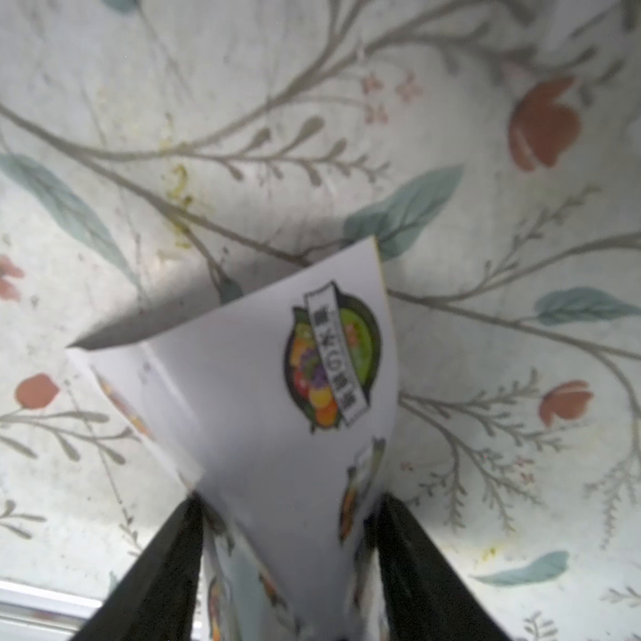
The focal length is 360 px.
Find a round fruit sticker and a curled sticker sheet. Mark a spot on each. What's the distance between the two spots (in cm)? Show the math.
Round fruit sticker: pixel (330, 364), depth ≈ 6.6 cm
Curled sticker sheet: pixel (302, 348), depth ≈ 6.4 cm
Gap in the image plane ≈ 0.6 cm
Depth gap = 6.6 − 6.4 = 0.2 cm
Distance = √(gap in the image plane² + depth gap²) = √(0.6² + 0.2²) = 0.6 cm
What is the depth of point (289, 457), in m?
0.067
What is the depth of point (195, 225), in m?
0.065
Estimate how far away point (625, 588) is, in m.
0.109
